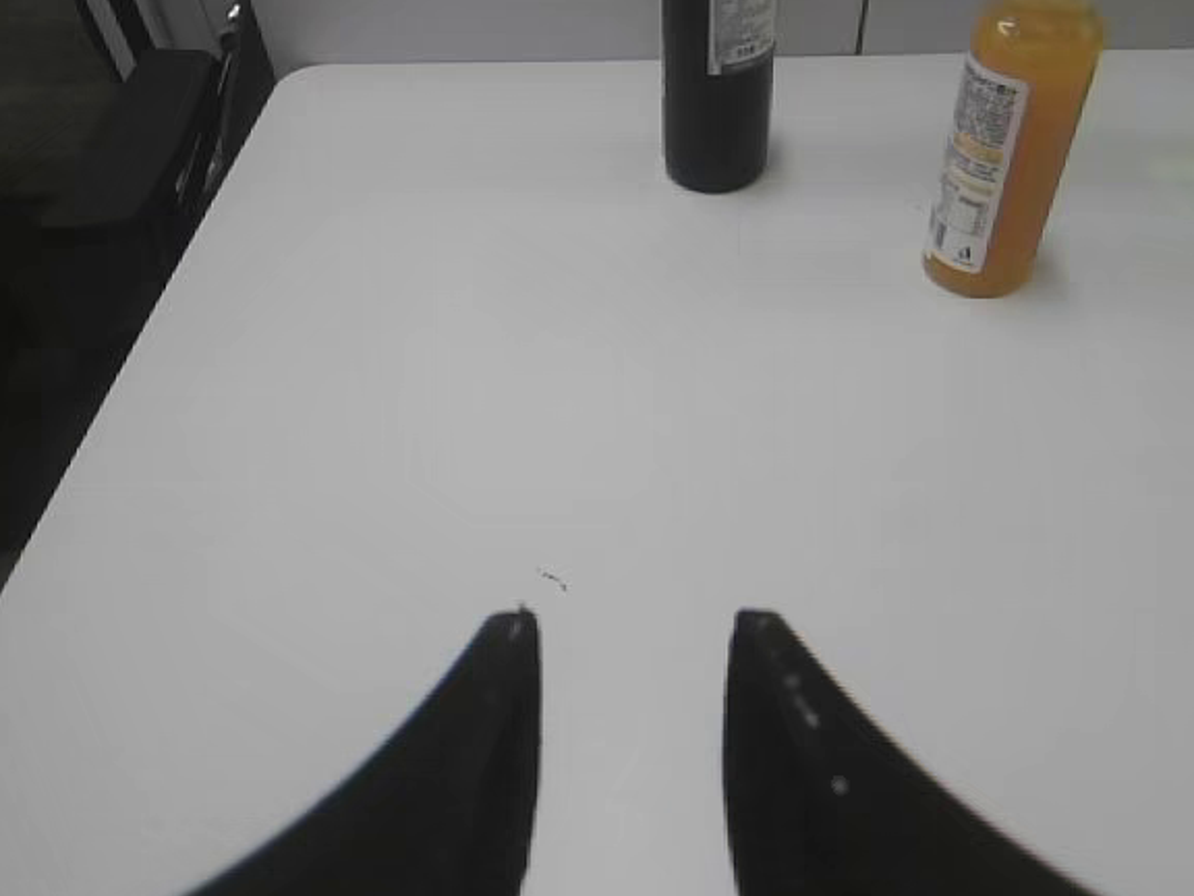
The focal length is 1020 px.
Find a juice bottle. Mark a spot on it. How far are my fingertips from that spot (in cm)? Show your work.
Where the fingertips would meet: at (629, 690), depth ≈ 12.0 cm
Juice bottle: at (1035, 48), depth ≈ 41.1 cm
Ahead = object depth - fingertip depth = 41.1 - 12.0 = 29.1 cm
Right of the fingertips ≈ 16.7 cm
Down from the fingertips ≈ -17.9 cm
Distance = sqrt(ahead^2 + right^2 + down^2) = sqrt(29.1^2 + 16.7^2 + (-17.9)^2) = 38.0 cm
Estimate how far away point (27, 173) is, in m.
1.625
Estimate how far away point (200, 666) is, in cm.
39.2
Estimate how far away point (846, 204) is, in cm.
56.5
